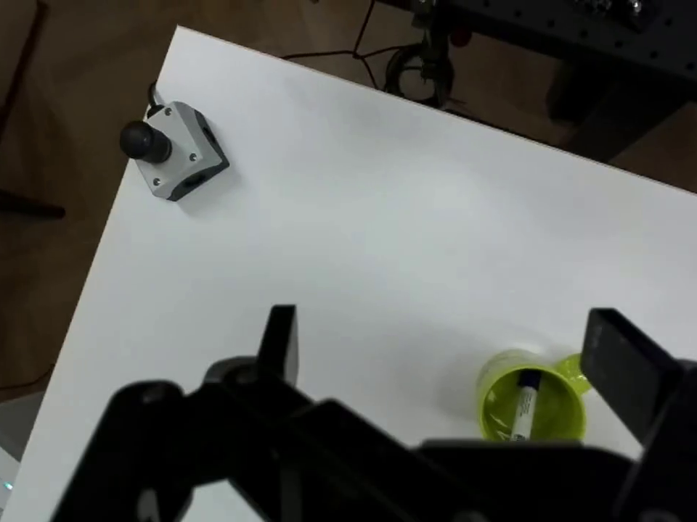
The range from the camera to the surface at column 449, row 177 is 555 mm.
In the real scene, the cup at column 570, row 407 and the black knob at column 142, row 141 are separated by 473 mm, point to point.
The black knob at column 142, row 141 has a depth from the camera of 527 mm.
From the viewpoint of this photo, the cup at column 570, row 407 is 469 mm away.
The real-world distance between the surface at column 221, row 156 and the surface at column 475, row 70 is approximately 967 mm.
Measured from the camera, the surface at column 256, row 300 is 594 mm away.
